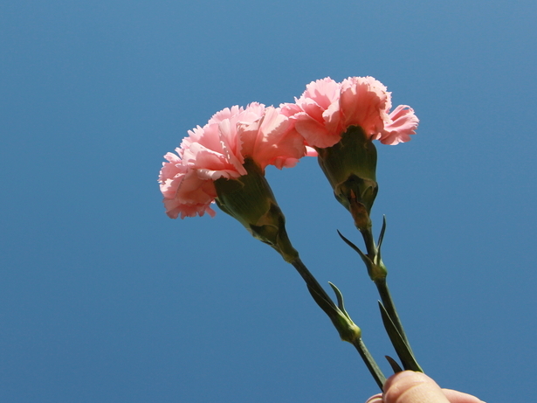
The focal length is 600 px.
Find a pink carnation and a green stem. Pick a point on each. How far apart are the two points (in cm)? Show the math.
Pink carnation: at (225, 155), depth ~ 25.1 cm
Green stem: at (385, 290), depth ~ 23.4 cm
Difference in the image plane ~ 8.0 cm
Depth difference = 25.1 - 23.4 = 1.7 cm
Distance = sqrt(difference in the image plane**2 + depth difference**2) = sqrt(8.0**2 + 1.7**2) = 8.2 cm
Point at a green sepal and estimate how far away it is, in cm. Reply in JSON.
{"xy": [353, 173], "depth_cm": 25.3}
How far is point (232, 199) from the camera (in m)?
0.26
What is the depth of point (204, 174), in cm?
24.9
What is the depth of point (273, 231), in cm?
25.2
